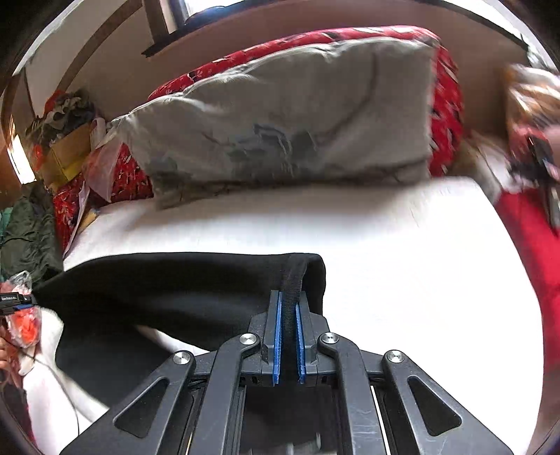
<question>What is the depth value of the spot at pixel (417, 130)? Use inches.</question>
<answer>10.8in</answer>
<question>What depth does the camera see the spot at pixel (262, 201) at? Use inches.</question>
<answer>15.3in</answer>
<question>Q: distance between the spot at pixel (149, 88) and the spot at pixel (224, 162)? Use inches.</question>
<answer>22.3in</answer>
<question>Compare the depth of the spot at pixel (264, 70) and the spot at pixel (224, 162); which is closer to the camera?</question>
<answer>the spot at pixel (264, 70)</answer>
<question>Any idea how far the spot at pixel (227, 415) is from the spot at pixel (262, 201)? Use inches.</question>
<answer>14.4in</answer>
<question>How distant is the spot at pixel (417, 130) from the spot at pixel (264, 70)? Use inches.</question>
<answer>10.4in</answer>
